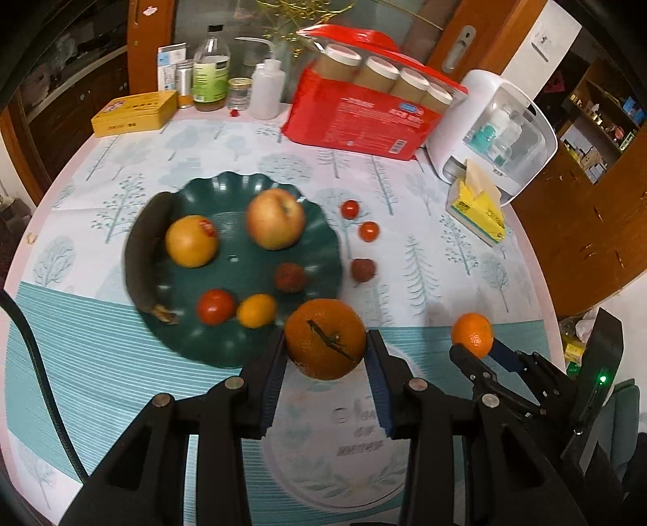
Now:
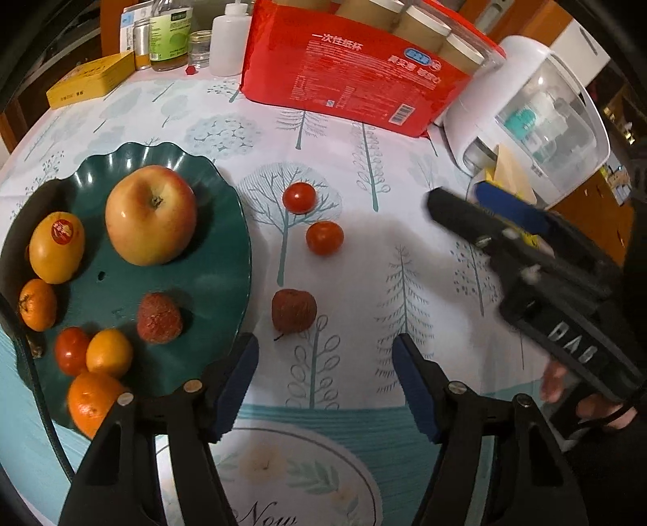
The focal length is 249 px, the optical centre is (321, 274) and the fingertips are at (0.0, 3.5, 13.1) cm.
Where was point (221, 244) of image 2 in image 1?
[316, 237]
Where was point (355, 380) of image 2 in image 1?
[400, 310]
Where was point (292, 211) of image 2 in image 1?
[346, 217]
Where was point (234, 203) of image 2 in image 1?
[319, 213]
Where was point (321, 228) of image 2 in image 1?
[367, 226]
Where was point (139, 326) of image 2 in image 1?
[281, 284]
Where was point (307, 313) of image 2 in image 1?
[371, 271]
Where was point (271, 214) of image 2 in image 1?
[335, 220]
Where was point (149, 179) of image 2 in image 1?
[281, 196]
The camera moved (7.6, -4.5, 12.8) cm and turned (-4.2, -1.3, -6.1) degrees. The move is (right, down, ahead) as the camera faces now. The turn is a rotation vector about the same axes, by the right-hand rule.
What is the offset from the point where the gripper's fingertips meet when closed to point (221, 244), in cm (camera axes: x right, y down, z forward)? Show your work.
In image 1: (316, 237)
Lens distortion: small
With the camera's turn undone = (316, 237) rotated by (4.2, 1.3, 6.1) degrees = (327, 218)
Shift in x = 327 - 221 = 106 px
Pixels from centre = 327 - 321 = 6 px
Depth = (focal length * move right - pixels from centre * move ahead) / shift = (249 * 7.6 - 6 * 12.8) / 106 = (1892.4 - 76.8) / 106 = 1815.6 / 106 = 17.1 cm
Right of the camera ≈ -7.4 cm
Down from the camera ≈ -2.2 cm
Offset = (right, down, depth) - fingertips = (-7.4, -2.2, 17.1) - (0.0, 3.5, 13.1) = (-7.4, -5.7, 4.0) cm
Between the fingers? no
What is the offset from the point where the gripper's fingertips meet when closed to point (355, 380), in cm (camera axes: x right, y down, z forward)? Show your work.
In image 1: (400, 310)
Lens distortion: small
With the camera's turn undone = (400, 310) rotated by (4.2, 1.3, 6.1) degrees = (402, 300)
Shift in y = 300 - 380 = -80 px
Pixels from centre = 300 - 274 = 26 px
Depth = (focal length * move down - pixels from centre * move ahead) / shift = (249 * (-4.5) - 26 * 12.8) / (-80) = (-1120.5 - 332.8) / (-80) = -1453.3 / (-80) = 18.2 cm
Right of the camera ≈ 2.6 cm
Down from the camera ≈ 8.3 cm
Offset = (right, down, depth) - fingertips = (2.6, 8.3, 18.2) - (0.0, 3.5, 13.1) = (2.6, 4.8, 5.1) cm
Between the fingers? no
